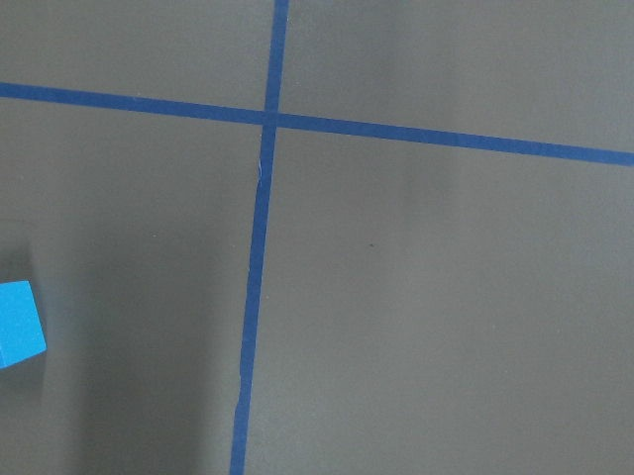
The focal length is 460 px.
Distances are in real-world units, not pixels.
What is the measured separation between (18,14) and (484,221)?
14.56 inches

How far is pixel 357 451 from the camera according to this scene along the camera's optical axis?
0.337 metres

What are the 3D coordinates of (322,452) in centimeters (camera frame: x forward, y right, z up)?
(33.5, 0.4, -15.9)

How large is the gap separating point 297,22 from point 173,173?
0.470ft

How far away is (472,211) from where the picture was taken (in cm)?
34.3

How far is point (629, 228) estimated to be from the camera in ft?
1.151

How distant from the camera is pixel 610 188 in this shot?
35.0cm

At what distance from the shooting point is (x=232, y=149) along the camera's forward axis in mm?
332

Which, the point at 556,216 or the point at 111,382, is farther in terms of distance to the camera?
the point at 556,216

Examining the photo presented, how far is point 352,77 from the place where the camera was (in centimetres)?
33.8

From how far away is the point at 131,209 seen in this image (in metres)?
0.328

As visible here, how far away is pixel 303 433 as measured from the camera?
33.4 cm

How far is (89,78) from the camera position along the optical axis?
1.069ft

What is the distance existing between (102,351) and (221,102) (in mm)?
199

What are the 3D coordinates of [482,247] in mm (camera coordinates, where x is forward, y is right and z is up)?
(343, 124, -9)

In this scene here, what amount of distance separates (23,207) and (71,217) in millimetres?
34

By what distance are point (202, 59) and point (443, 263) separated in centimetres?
23.2

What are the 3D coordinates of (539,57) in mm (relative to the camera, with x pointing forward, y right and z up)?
(347, 169, 135)

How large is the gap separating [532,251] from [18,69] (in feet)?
1.305
